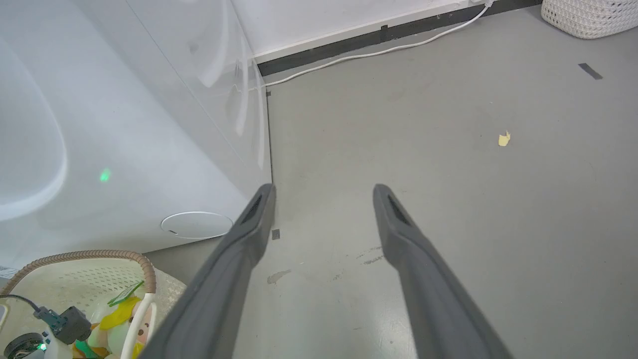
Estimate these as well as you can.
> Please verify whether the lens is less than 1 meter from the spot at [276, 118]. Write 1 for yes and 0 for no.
1
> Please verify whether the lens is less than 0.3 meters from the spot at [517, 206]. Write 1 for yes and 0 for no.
0
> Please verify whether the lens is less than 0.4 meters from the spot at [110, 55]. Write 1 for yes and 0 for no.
1
